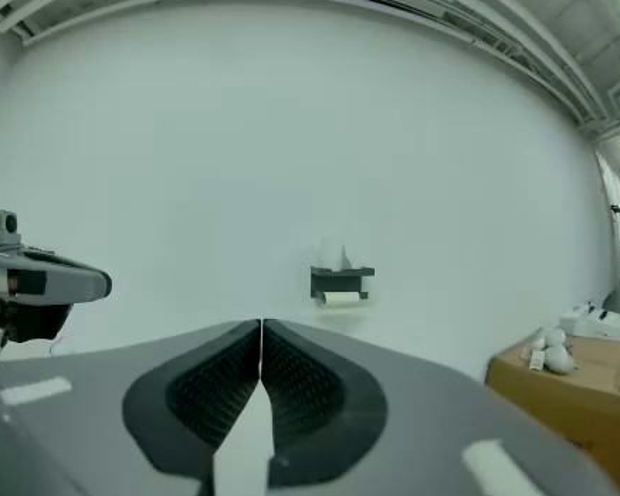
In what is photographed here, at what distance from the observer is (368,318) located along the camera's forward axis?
0.723 meters

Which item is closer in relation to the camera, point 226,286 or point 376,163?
point 226,286

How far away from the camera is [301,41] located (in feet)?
2.383

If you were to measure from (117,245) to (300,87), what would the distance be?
0.907m

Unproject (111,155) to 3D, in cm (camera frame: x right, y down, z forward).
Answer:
(-72.5, -33.0, 53.3)

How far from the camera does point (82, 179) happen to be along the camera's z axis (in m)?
0.502

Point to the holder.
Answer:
(341, 281)

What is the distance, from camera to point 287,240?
673 millimetres

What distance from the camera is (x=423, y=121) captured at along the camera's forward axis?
835 mm

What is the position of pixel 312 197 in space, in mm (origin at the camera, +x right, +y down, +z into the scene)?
(12, -166, 699)

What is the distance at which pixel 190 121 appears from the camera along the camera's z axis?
0.607 meters

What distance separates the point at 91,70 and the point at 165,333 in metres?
1.291

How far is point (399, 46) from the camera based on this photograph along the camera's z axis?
861 mm

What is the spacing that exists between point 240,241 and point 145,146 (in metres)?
0.504

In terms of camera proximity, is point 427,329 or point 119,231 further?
point 427,329

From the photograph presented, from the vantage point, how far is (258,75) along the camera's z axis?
2.206ft

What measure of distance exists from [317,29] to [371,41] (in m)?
0.292
